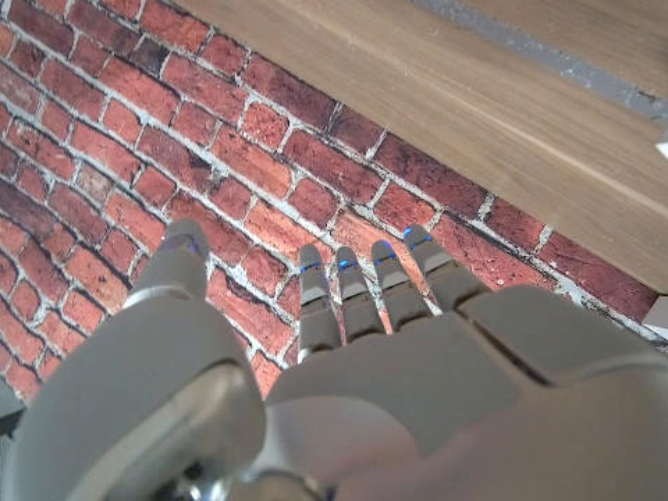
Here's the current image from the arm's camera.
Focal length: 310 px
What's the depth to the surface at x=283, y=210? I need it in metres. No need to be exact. 0.55m
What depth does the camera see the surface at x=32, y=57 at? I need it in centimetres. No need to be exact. 65cm
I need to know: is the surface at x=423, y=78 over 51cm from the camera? no
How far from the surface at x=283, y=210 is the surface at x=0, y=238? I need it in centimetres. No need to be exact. 68cm
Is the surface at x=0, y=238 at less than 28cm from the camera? no
